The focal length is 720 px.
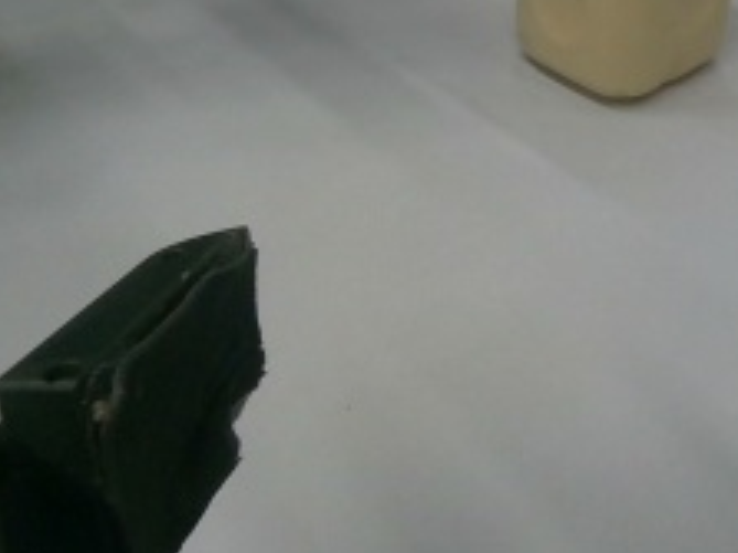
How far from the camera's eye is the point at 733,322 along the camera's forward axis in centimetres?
22.2

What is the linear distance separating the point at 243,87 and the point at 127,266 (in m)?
0.12

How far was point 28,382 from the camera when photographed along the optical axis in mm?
66

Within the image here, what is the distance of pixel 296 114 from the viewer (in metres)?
0.34

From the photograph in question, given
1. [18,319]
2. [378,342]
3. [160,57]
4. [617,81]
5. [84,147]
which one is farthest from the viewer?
[160,57]

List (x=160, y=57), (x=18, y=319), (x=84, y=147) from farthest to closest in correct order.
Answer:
(x=160, y=57)
(x=84, y=147)
(x=18, y=319)

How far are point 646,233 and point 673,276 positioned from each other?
2.3 centimetres

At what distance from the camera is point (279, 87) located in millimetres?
359

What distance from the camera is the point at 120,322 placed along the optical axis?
7.4 centimetres

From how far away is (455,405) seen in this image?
8.59 inches

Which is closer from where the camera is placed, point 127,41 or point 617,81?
point 617,81

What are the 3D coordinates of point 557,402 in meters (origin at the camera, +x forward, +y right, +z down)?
(0.213, 0.057, 0.038)

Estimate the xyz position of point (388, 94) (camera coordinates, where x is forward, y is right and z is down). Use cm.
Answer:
(34.2, 1.0, -8.7)

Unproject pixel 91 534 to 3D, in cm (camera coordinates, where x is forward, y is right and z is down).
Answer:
(7.0, -2.4, 2.3)

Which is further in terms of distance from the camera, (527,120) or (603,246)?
(527,120)

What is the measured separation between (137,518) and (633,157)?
26.2 cm

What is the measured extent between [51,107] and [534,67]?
236 millimetres

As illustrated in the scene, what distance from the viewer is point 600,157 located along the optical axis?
289 millimetres

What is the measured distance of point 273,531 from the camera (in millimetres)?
201

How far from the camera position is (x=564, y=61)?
0.32 m

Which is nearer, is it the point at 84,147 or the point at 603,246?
the point at 603,246

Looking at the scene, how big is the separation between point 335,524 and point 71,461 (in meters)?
0.14

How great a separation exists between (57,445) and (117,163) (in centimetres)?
28.3
